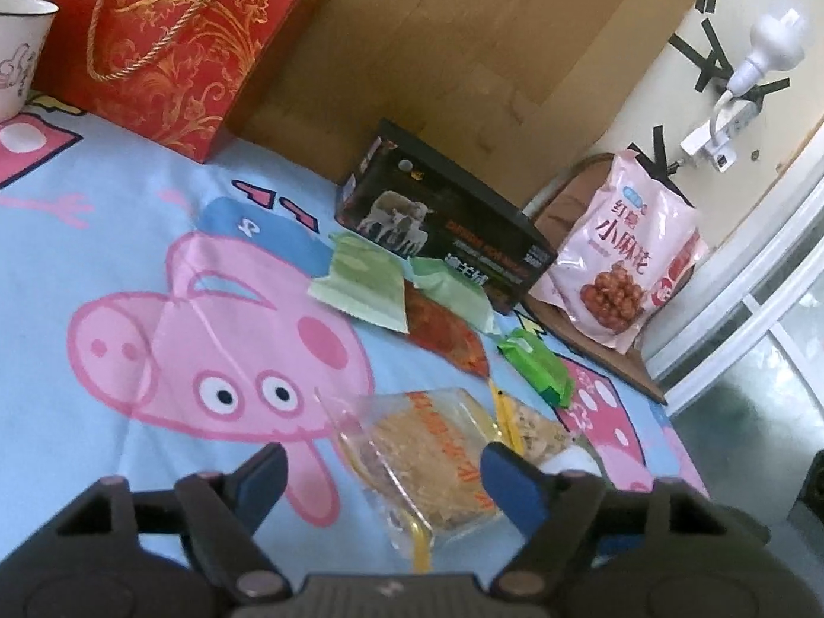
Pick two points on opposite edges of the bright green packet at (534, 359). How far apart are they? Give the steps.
True size ~ 7.9 cm
Endpoints: (510, 333), (571, 400)
Apparent size = sqrt((571 - 510)**2 + (400 - 333)**2) = 91 px
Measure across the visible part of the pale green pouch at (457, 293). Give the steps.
True size ~ 8.4 cm
Endpoints: (410, 262), (494, 318)
Apparent size = sqrt((494 - 410)**2 + (318 - 262)**2) = 101 px
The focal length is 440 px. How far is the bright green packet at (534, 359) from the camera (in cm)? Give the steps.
Depth = focal length * true size / apparent size = 440 * 7.9 / 91 = 38.2 cm
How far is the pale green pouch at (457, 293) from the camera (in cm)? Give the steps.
Depth = focal length * true size / apparent size = 440 * 8.4 / 101 = 36.6 cm
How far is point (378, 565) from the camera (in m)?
0.167
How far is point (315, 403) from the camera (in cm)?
20.9
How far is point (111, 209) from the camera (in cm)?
20.6
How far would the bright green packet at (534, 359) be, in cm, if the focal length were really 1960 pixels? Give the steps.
Depth = focal length * true size / apparent size = 1960 * 7.9 / 91 = 170.2 cm
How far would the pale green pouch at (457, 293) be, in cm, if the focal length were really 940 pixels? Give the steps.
Depth = focal length * true size / apparent size = 940 * 8.4 / 101 = 78.2 cm
